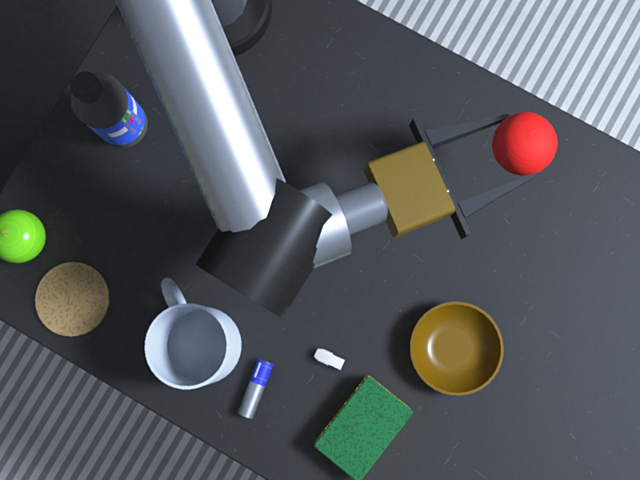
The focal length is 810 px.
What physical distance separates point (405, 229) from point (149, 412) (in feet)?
3.838

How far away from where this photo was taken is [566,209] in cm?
94.0

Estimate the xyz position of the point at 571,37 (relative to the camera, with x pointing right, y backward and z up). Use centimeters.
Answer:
(57.7, -185.4, 46.5)

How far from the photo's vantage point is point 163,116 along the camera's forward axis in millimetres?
968

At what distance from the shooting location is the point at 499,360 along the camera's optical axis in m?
0.893

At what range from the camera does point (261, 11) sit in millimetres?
944

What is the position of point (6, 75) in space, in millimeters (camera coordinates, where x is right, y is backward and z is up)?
(-547, -1412, 287)

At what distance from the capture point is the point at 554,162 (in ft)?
3.106

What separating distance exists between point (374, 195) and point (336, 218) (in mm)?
50

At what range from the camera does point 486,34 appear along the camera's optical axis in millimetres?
1861

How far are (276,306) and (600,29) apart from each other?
1.419m

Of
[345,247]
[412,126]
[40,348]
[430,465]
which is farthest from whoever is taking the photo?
[40,348]

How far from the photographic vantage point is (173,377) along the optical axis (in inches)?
34.56

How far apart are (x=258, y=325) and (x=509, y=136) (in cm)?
35.5

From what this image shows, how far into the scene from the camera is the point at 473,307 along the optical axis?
2.957 feet

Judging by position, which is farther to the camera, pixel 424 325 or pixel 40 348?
pixel 40 348

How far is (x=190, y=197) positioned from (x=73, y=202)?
140mm

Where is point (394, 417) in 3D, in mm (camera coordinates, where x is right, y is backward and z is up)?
(81, -886, -194)

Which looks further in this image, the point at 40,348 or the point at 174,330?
the point at 40,348

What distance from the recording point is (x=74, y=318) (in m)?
0.937

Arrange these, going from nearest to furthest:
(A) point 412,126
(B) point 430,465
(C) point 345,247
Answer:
(C) point 345,247, (A) point 412,126, (B) point 430,465

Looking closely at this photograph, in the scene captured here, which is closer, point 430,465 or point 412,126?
point 412,126

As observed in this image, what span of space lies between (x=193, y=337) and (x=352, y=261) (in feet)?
0.667
